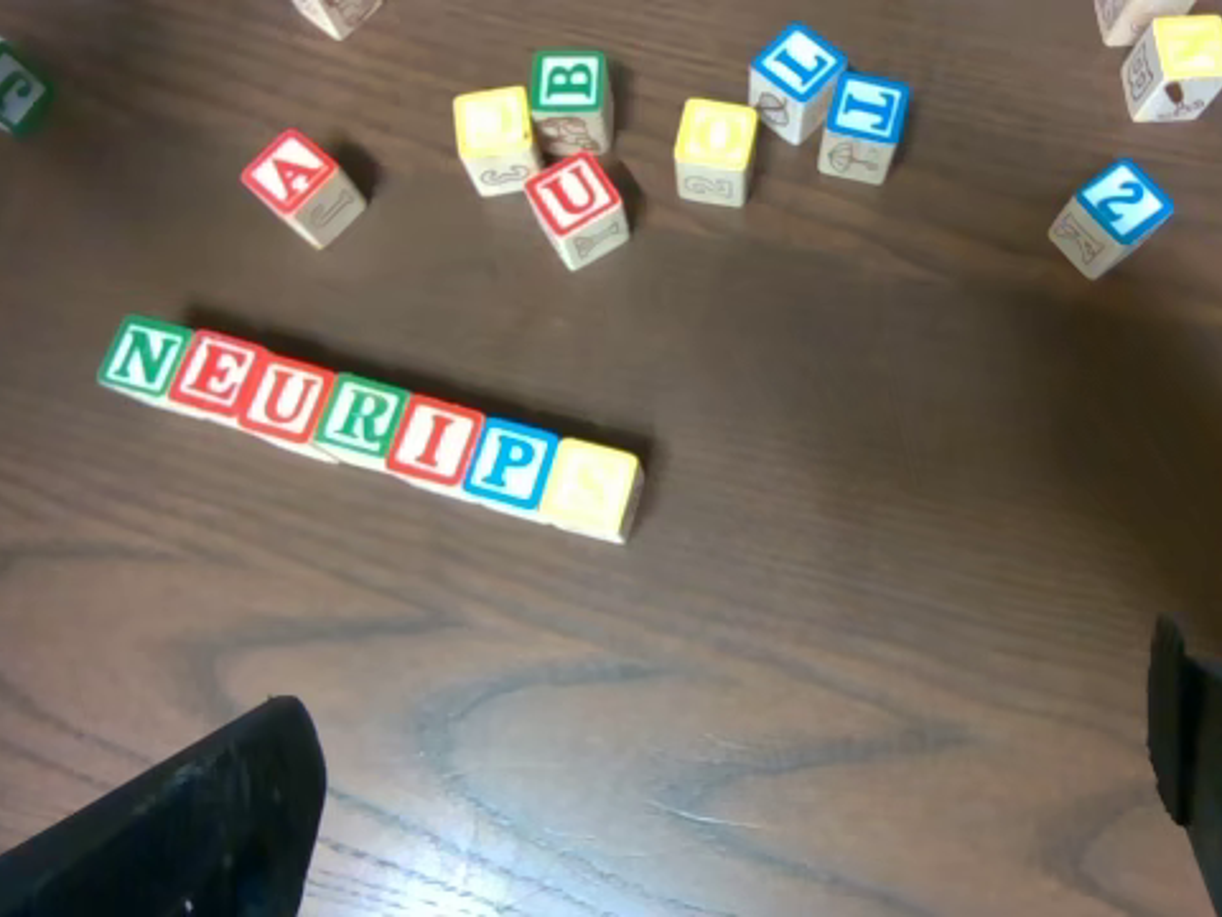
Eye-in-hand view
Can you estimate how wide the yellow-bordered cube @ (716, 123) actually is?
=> 3.0 cm
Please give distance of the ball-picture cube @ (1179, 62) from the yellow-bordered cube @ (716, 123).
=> 19.6 cm
